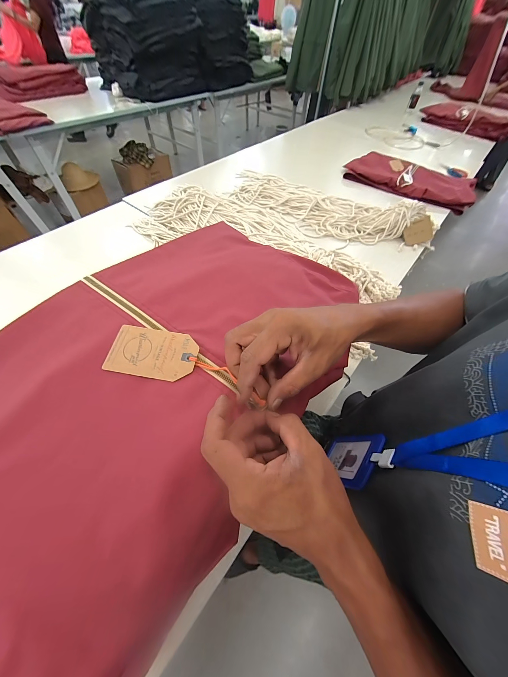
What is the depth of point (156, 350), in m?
0.274
